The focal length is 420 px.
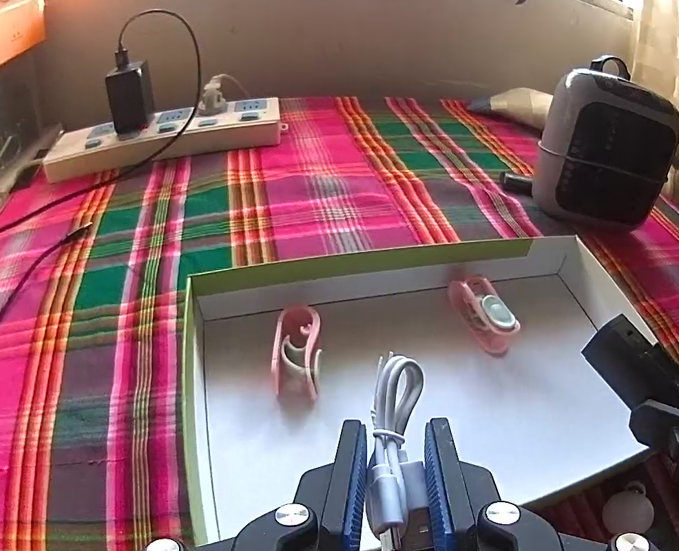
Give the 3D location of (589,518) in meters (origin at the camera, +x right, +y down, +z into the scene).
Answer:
(0.115, 0.113, 0.149)

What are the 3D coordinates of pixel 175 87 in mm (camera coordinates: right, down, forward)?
(-230, -262, 515)

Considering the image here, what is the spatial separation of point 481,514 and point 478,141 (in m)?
0.438

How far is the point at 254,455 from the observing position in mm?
175

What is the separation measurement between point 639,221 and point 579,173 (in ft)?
0.258

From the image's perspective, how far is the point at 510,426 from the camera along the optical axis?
0.187 m

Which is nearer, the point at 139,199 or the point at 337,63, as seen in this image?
the point at 139,199

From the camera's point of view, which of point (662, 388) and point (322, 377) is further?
point (322, 377)

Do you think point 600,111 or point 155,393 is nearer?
point 155,393

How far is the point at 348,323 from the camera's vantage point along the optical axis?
233 mm

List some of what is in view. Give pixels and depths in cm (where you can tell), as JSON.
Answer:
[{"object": "open white box", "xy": [531, 407], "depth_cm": 19.5}, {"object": "bundled white USB cable", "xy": [394, 428]}, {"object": "white ball", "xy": [628, 510], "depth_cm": 13.2}]

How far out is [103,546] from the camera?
5.45 inches

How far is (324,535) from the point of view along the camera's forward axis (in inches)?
2.72

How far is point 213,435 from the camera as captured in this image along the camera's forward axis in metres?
0.181

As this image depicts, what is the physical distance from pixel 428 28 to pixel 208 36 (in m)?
0.298

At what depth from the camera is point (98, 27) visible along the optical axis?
1.419ft

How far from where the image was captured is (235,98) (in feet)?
1.774

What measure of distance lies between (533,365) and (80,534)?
25.1 centimetres
